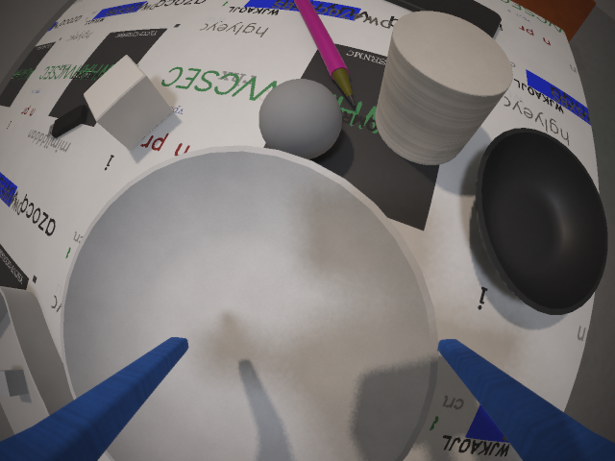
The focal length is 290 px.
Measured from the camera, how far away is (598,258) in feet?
0.347

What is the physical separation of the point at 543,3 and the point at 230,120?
6.172 feet

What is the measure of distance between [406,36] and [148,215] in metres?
0.147

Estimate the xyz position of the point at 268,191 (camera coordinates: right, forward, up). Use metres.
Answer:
(-0.017, 0.129, 0.017)

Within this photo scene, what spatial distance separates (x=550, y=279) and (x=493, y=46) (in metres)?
0.129

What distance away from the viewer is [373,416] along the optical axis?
103 millimetres

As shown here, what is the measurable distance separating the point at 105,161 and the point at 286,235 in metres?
0.152

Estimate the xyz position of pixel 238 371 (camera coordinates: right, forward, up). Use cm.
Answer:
(-3.4, 13.0, -7.0)

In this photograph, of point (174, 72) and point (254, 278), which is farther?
point (174, 72)

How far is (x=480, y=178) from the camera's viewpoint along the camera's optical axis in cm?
11.8

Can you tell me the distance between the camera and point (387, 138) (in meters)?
0.153

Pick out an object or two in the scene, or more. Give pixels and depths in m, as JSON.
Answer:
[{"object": "cube", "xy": [18, 380], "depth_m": 0.124}, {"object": "tray", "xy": [36, 360], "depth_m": 0.115}, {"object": "block", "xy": [126, 103], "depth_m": 0.141}, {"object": "ball", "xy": [300, 118], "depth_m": 0.121}, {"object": "cylinder", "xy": [438, 85], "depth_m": 0.095}, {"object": "marker", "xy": [326, 47], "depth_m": 0.167}]

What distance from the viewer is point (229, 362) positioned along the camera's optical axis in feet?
0.429

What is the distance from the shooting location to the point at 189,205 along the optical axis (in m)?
0.134

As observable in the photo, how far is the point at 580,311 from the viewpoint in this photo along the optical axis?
123 mm

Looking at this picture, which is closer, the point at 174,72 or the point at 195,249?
the point at 195,249

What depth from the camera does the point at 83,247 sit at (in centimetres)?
11.3
